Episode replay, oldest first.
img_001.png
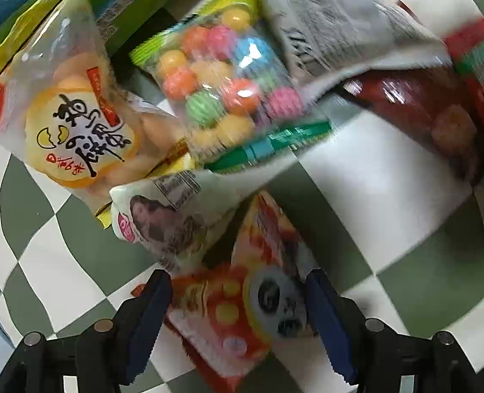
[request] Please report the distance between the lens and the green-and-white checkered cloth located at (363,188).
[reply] approximately 13.5 cm
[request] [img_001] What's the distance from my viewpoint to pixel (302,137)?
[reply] approximately 13.6 cm
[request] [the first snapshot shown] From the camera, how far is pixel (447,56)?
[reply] approximately 9.2 cm
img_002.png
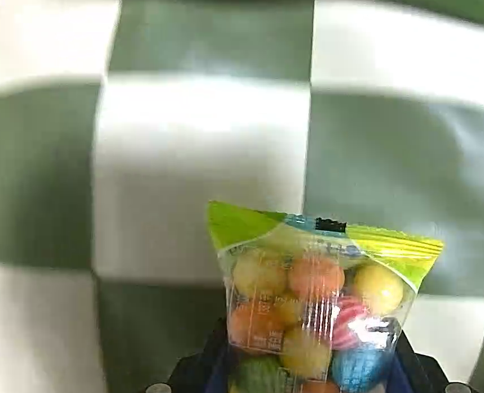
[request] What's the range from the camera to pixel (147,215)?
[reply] approximately 13.8 cm
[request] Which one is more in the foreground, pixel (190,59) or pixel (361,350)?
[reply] pixel (361,350)
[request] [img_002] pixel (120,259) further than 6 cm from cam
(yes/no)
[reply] yes
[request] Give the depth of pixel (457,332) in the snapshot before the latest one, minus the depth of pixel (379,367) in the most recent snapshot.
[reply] 4.3 cm
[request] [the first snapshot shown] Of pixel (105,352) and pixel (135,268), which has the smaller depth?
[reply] pixel (105,352)
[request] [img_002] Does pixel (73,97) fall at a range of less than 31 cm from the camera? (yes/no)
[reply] yes
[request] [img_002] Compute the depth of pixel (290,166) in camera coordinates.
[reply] approximately 13.3 cm
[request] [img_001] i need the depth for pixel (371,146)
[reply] approximately 13.3 cm
